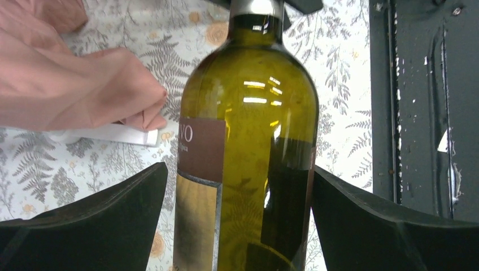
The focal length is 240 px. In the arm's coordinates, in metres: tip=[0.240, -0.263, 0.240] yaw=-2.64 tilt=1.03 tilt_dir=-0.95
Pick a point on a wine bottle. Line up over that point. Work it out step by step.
Wine bottle: at (248, 119)
Going straight down, the gripper lands at: (237, 168)
Error right in the picture ~ 0.015 m
Error up in the picture ~ 0.018 m
Picture right, in the arm's axes = (cos(yaw), sin(yaw)) = (cos(-2.64), sin(-2.64)) = (-0.877, -0.481)
Picture up, in the arm's axes = (-sin(yaw), cos(yaw)) = (0.481, -0.877)
Move = error right * picture right + error up * picture up = 0.015 * (-0.877, -0.481) + 0.018 * (0.481, -0.877) = (-0.004, -0.023) m
Target = tip + move = (0.240, -0.263) + (-0.004, -0.023) = (0.236, -0.286) m
Distance to move = sqrt((-0.004)**2 + (-0.023)**2) = 0.023 m
Lined up before the move (within 0.02 m)? 0.023 >= 0.02, so no
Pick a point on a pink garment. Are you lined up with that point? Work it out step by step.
Pink garment: at (67, 91)
Going straight down, the gripper lands at: (237, 168)
Error right in the picture ~ -0.165 m
Error up in the picture ~ 0.070 m
Picture right, in the arm's axes = (cos(yaw), sin(yaw)) = (cos(-2.64), sin(-2.64)) = (-0.877, -0.481)
Picture up, in the arm's axes = (-sin(yaw), cos(yaw)) = (0.481, -0.877)
Move = error right * picture right + error up * picture up = -0.165 * (-0.877, -0.481) + 0.070 * (0.481, -0.877) = (0.178, 0.018) m
Target = tip + move = (0.240, -0.263) + (0.178, 0.018) = (0.418, -0.245) m
Distance to move = sqrt(0.178**2 + 0.018**2) = 0.179 m
Lined up (within 0.02 m)? 0.179 >= 0.02, so no
